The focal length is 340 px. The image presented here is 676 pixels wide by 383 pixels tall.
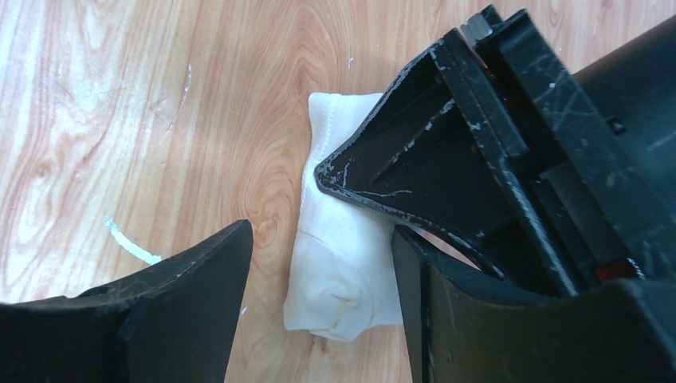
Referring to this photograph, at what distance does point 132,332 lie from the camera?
6.3 centimetres

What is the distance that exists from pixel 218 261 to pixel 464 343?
7.5 cm

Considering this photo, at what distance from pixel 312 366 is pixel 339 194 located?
0.322ft

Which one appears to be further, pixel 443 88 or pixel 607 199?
pixel 443 88

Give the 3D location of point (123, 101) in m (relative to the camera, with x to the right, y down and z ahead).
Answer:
(-0.089, -0.037, 0.143)

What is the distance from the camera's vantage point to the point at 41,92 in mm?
130

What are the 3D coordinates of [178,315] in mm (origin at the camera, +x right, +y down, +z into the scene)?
(-37, 30, 82)

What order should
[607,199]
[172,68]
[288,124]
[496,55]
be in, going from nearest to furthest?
1. [607,199]
2. [496,55]
3. [172,68]
4. [288,124]

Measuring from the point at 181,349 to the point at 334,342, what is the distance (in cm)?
11.9

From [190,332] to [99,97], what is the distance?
0.354ft

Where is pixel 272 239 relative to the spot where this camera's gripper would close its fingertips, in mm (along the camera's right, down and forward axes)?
(-25, 7, 22)

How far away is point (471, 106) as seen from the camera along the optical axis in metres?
0.103

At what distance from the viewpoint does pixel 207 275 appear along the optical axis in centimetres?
9.9

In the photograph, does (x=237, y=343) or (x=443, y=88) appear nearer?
(x=443, y=88)

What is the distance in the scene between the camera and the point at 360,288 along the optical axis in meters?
0.141

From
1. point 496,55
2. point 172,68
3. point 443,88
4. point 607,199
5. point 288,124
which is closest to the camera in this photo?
point 607,199

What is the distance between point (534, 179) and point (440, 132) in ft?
0.122

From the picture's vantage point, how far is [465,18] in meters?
0.238

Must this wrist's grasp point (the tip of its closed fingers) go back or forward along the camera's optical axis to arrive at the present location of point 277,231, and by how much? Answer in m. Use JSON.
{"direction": "forward", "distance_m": 0.024}

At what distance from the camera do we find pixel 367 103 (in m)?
0.160

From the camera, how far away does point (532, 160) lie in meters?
0.092

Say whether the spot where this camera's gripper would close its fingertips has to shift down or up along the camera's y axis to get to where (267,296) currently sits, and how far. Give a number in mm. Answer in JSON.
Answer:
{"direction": "down", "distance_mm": 35}

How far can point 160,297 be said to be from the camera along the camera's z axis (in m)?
0.074

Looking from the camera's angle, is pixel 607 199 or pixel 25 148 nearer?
pixel 607 199

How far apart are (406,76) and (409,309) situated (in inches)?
3.22

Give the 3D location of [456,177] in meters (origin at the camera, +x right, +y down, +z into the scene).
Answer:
(0.041, -0.004, 0.115)

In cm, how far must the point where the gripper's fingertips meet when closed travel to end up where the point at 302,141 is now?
5.4
